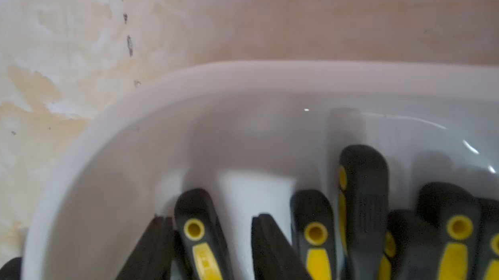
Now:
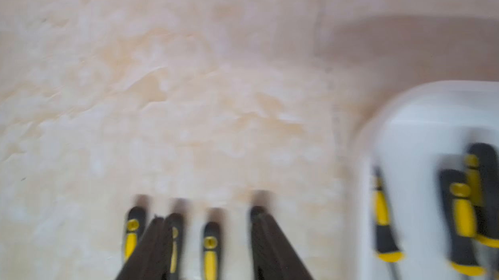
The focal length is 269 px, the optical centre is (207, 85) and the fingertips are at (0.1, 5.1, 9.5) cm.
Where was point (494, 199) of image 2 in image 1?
[370, 242]
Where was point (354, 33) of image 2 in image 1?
out of view
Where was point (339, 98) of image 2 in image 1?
[145, 70]
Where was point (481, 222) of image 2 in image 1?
out of view
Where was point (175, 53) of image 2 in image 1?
out of view
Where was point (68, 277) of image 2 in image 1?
out of view
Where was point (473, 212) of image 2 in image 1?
[334, 269]
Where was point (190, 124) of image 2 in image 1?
out of view
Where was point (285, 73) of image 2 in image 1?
[55, 28]
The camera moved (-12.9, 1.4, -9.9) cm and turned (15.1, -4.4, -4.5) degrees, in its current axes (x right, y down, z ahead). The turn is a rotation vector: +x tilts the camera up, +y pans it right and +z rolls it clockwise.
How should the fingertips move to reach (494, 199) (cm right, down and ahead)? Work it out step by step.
In image 1: (370, 242)
Lens distortion: small
Without the rotation = (370, 242) rotated by (-15.1, 4.4, 4.5) degrees = (425, 391)
Parallax in y = 391 - 199 = 192 px
Pixels from centre = 391 - 85 = 306 px
Depth = (focal length · move down - pixels from centre · move ahead) / parallax = (269 · 1.4 - 306 · (-9.9)) / 192 = (376.6 - (-3029.4)) / 192 = 3406 / 192 = 17.7 cm
Right of the camera ≈ 18.9 cm
Down from the camera ≈ 7.1 cm
From the fingertips = (right, down, depth) - fingertips = (18.9, 7.1, 17.7) - (0.1, 5.1, 9.5) = (18.8, 2.0, 8.2) cm
Would closing now pinch that exact spot? no
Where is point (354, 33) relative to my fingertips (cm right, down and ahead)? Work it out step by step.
In image 1: out of view, so can't triangulate
Estimated depth ≈ 22.9 cm
Right of the camera ≈ 12.5 cm
Down from the camera ≈ -4.1 cm
From the fingertips = (right, down, depth) - fingertips = (12.5, -4.1, 22.9) - (0.1, 5.1, 9.5) = (12.4, -9.2, 13.4) cm
Would closing now pinch that exact spot? no
